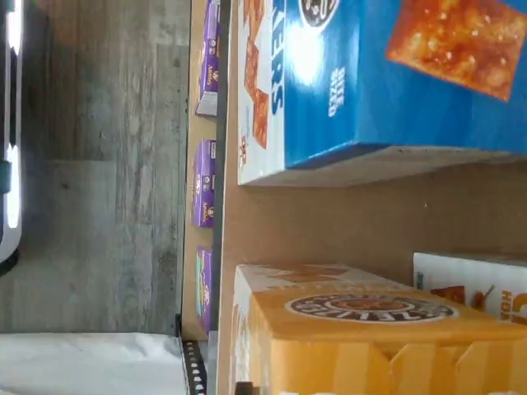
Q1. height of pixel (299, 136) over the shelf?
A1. It's 6.1 inches up.

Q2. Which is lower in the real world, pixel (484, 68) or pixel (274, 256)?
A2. Pixel (274, 256) is lower.

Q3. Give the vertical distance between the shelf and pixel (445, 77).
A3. Its height is 8.5 inches.

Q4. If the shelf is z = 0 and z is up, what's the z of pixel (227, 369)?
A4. Its height is 0.0 inches.

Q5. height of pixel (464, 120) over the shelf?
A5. Its height is 8.4 inches.

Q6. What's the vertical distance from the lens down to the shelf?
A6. It's 12.9 inches up.

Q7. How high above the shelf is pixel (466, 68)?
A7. It's 8.5 inches up.

